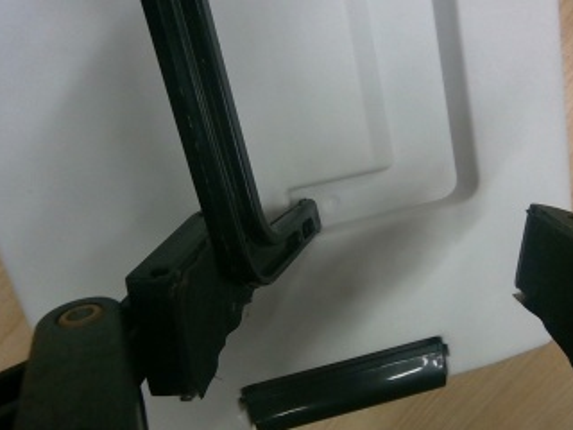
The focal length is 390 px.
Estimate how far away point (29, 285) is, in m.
0.113
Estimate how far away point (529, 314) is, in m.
0.136
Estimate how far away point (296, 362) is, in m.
0.128
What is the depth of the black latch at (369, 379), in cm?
12.9
